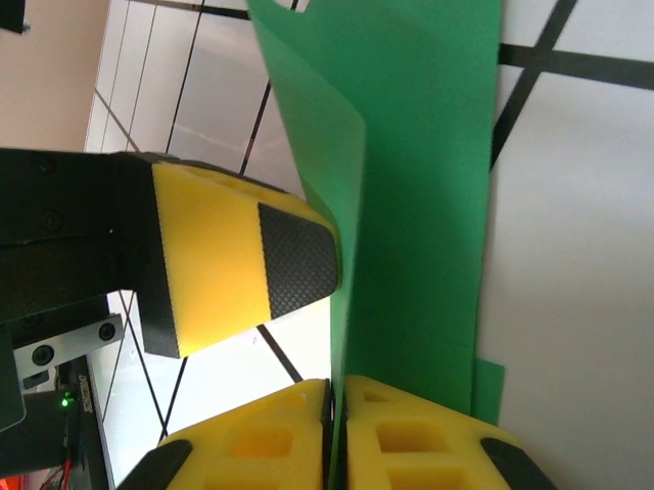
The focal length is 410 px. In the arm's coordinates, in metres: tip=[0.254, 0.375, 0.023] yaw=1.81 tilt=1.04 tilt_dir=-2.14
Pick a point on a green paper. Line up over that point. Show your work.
Green paper: pixel (429, 184)
Going straight down, the gripper lands at: (370, 392)
Offset right in the picture ~ 0.024 m
Offset up in the picture ~ 0.047 m
Picture right, in the arm's axes = (cos(yaw), sin(yaw)) = (cos(1.81), sin(1.81)) = (-0.237, 0.972)
Picture up, in the arm's axes = (-sin(yaw), cos(yaw)) = (-0.972, -0.237)
Move = offset right * picture right + offset up * picture up = 0.024 * (-0.237, 0.972) + 0.047 * (-0.972, -0.237) = (-0.051, 0.012) m
Goal = tip + move = (0.254, 0.375) + (-0.051, 0.012) = (0.203, 0.387) m
Distance to move = sqrt((-0.051)**2 + 0.012**2) = 0.052 m
Lined up before the move (within 0.02 m)? 0.052 >= 0.02, so no
